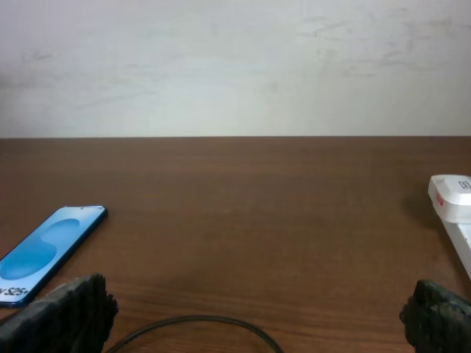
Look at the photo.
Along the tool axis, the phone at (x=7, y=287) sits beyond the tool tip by 169 mm.
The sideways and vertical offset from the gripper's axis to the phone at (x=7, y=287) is 257 mm to the left and 164 mm down.
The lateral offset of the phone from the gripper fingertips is 257 mm to the left.
